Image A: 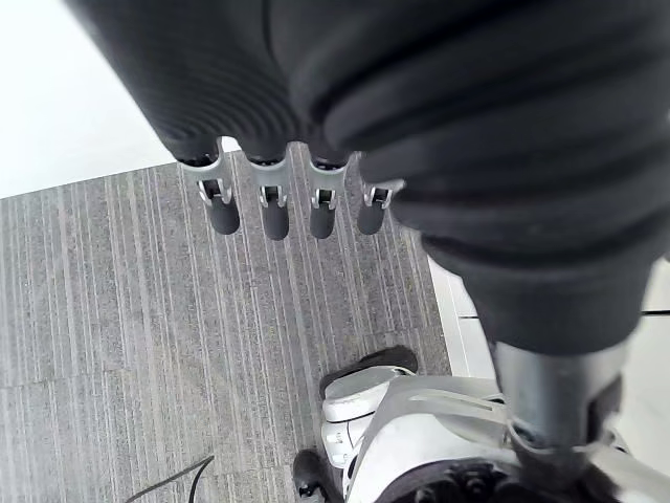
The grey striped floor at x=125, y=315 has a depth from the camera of 61.6 centimeters.
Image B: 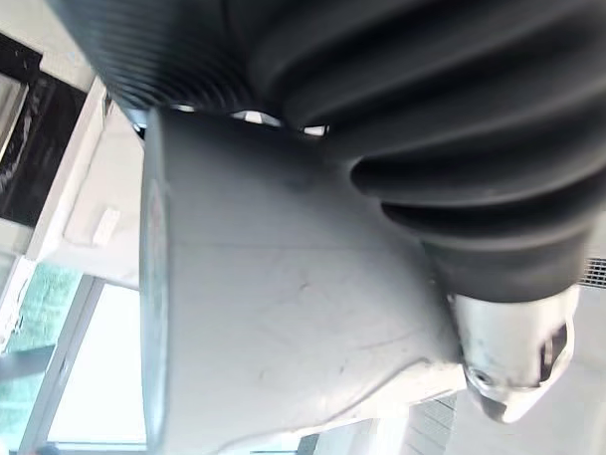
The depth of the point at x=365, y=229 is 7.1 centimeters.
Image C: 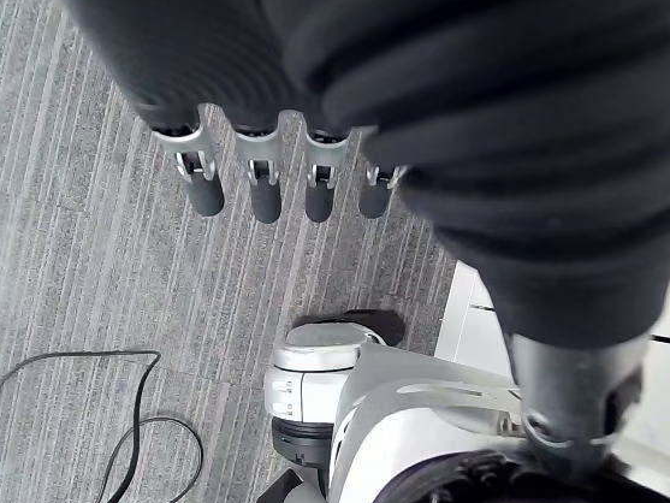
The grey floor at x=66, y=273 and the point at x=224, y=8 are 70.1 centimeters apart.
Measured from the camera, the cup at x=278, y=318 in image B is 6.0 centimeters away.
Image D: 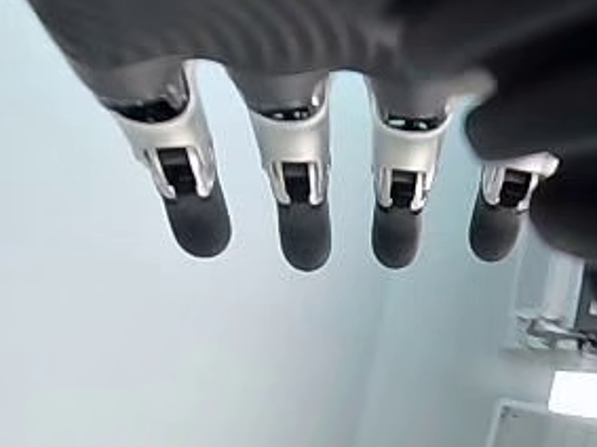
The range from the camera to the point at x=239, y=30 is 8.3 centimeters.
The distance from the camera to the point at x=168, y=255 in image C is 60.7 centimeters.
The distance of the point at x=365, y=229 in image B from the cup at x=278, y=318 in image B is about 2.9 centimeters.
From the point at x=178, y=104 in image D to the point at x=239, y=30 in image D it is 4.1 centimeters.
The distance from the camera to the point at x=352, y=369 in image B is 6.7 centimeters.
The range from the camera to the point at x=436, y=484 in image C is 9.3 centimeters.
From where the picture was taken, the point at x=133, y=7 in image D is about 8.4 centimeters away.
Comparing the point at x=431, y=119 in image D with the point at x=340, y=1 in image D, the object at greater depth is the point at x=431, y=119 in image D.
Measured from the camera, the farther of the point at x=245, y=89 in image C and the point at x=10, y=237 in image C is the point at x=10, y=237 in image C.
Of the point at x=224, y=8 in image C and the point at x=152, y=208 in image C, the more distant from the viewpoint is the point at x=152, y=208 in image C.
